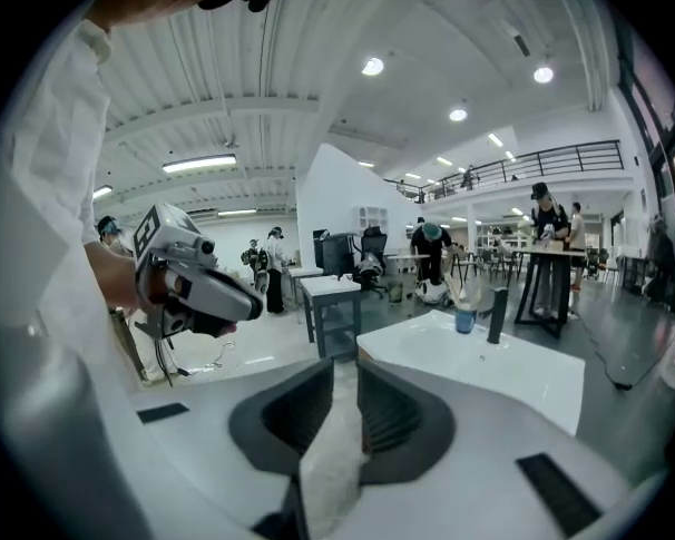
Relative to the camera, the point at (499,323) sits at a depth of 36.7 centimetres.
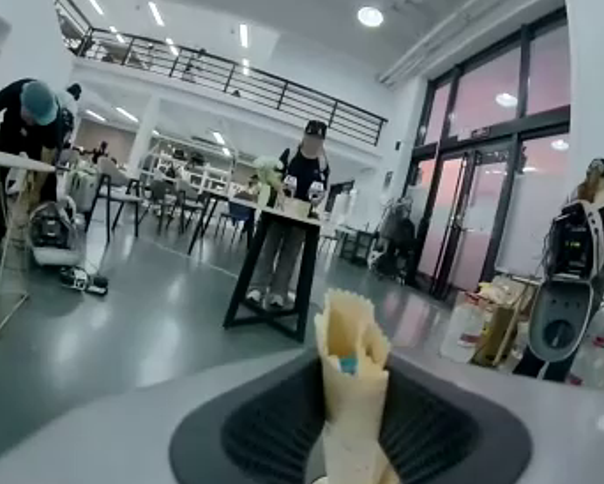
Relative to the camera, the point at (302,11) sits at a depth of 472.7 centimetres.
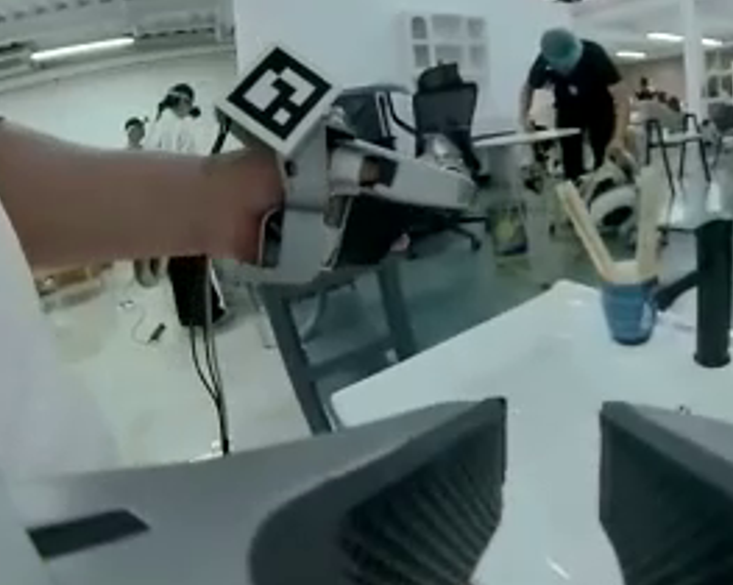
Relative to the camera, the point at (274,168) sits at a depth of 30.3 centimetres.
